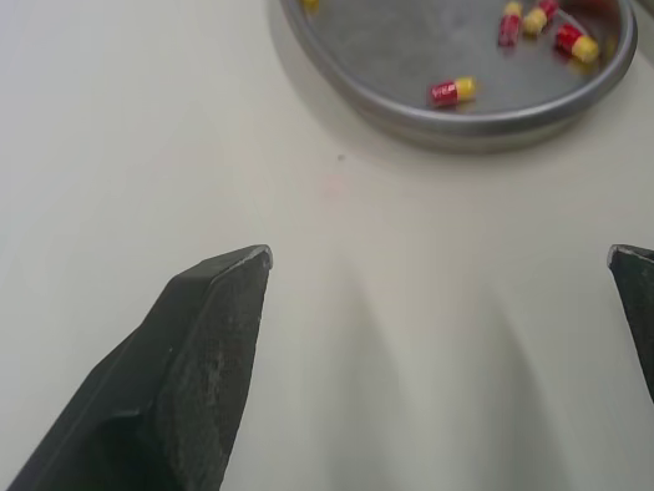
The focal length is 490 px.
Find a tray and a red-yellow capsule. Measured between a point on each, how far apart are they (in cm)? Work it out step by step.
Tray: at (396, 28), depth ≈ 19.6 cm
Red-yellow capsule: at (452, 92), depth ≈ 17.1 cm
Gap across the image ≈ 3.8 cm
Depth gap = 19.6 - 17.1 = 2.5 cm
Straight-line distance = √(gap across the image² + depth gap²) = √(3.8² + 2.5²) = 4.5 cm
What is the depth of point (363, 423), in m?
0.132
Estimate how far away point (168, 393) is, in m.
0.058
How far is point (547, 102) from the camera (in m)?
0.149
